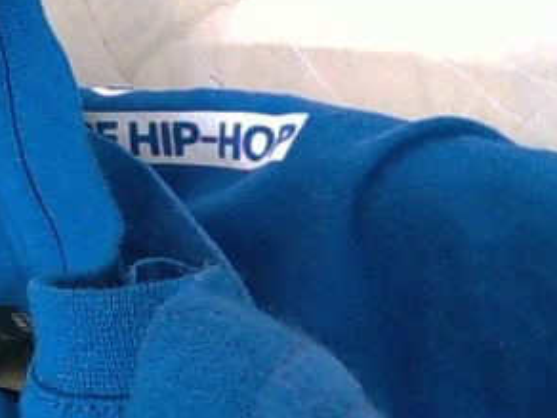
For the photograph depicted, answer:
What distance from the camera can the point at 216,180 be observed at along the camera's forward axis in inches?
6.09

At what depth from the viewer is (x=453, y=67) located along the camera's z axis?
175 millimetres

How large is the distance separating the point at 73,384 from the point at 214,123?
69 millimetres

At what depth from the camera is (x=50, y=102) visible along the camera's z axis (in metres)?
0.127

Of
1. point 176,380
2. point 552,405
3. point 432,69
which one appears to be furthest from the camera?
point 432,69

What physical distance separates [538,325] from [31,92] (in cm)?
9.6

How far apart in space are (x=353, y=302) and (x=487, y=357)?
2.6 centimetres

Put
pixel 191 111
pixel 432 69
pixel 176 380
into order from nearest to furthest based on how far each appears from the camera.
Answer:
1. pixel 176 380
2. pixel 191 111
3. pixel 432 69

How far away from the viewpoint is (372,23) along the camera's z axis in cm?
18.2

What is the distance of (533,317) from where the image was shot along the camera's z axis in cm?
13.2

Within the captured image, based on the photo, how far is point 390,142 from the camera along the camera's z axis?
142mm

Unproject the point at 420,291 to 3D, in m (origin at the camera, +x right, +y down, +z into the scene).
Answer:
(0.026, 0.015, 0.139)

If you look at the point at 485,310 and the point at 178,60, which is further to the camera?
the point at 178,60

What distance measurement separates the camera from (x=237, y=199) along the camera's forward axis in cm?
14.7

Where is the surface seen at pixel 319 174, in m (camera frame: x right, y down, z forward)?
(0.008, -0.006, 0.144)

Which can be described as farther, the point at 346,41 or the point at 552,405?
the point at 346,41

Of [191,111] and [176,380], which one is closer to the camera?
[176,380]

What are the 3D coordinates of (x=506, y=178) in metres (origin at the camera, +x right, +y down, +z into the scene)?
(0.040, -0.005, 0.134)

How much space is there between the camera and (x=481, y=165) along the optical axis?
13.6 cm

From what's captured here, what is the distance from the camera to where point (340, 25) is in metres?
0.184

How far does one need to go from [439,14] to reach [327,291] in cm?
7.3

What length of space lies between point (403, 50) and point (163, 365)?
5.09 inches
